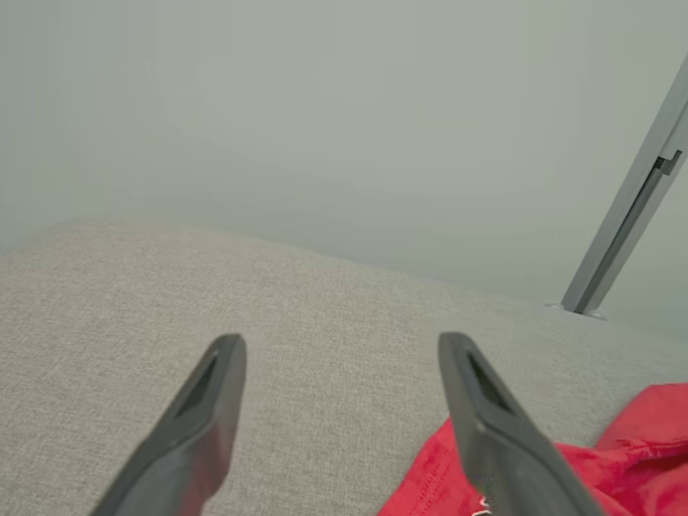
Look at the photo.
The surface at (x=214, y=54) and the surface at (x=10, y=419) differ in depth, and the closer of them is the surface at (x=10, y=419).
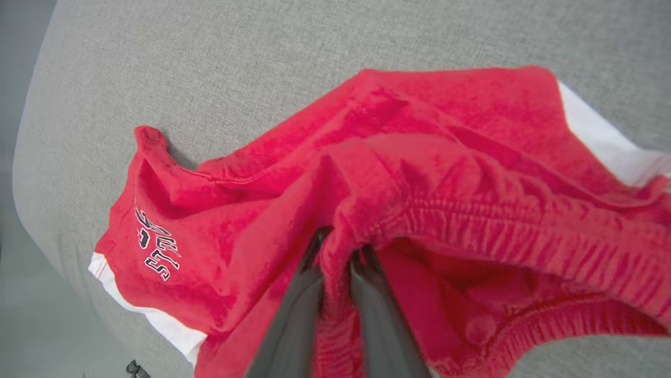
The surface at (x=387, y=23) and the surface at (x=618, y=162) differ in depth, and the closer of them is the surface at (x=618, y=162).
